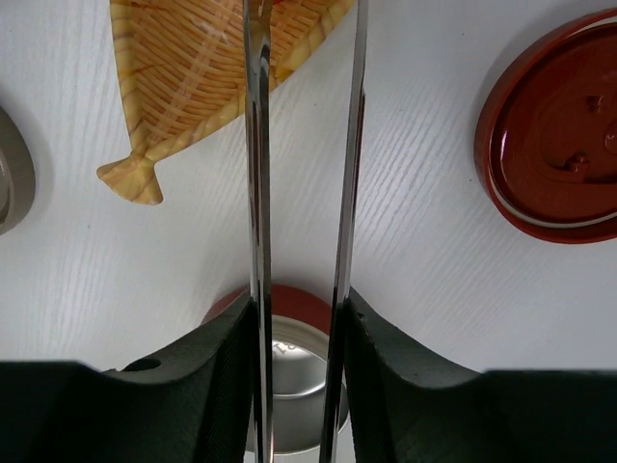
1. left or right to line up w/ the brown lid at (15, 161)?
left
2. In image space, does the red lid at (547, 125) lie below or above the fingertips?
above
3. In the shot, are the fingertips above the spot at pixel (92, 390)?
yes
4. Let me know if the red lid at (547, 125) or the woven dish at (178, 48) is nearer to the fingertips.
woven dish
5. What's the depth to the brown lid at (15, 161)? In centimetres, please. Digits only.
22.1
